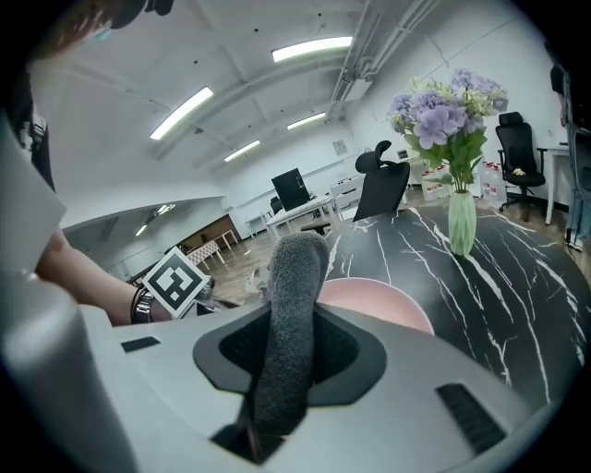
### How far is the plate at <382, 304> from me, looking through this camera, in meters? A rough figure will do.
About 0.19 meters.

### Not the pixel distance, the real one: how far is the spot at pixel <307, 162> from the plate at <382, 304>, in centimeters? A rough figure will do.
Just about 552 centimeters.

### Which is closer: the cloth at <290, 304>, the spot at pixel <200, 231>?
Going with the cloth at <290, 304>.

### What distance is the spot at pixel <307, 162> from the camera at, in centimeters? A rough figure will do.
Roughly 492 centimeters.

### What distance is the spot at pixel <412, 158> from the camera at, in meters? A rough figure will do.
Estimated at 2.36 meters.

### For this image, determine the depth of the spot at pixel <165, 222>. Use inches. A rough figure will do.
Somewhere near 178 inches.

